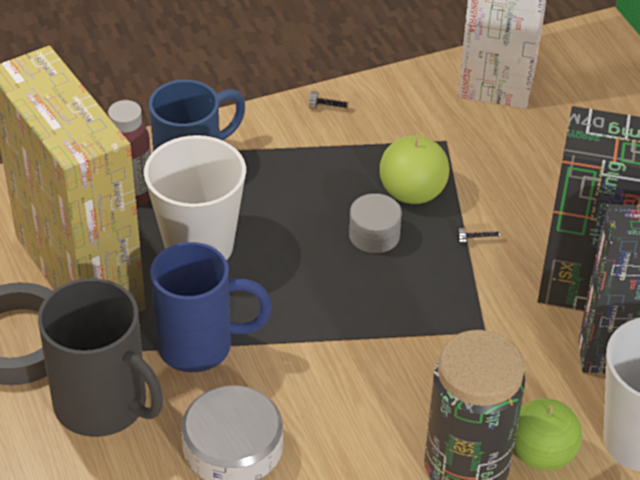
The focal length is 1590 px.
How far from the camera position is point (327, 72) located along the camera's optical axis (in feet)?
9.843

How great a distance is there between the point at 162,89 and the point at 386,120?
0.244 meters

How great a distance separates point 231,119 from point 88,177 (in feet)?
1.171

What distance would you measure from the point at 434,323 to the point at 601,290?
0.587ft

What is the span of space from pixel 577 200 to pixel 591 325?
0.109 m

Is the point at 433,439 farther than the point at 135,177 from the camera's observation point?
No

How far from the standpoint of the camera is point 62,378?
1306 millimetres

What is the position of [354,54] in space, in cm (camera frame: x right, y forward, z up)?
(6.6, 303.8, 35.5)

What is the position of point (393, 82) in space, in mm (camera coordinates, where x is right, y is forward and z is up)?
(78, 1679, 167)

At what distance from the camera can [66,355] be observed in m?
1.279

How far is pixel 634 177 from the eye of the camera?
133.2 cm

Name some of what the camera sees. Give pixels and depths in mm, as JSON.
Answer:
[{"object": "cup", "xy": [196, 182], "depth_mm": 1497}, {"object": "bolt", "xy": [326, 101], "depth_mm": 1638}]

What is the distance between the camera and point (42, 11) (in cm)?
311.1

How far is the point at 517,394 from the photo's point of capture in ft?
4.065

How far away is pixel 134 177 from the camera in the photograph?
4.971ft

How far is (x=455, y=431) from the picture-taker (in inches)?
49.34

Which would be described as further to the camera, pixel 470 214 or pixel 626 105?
pixel 626 105
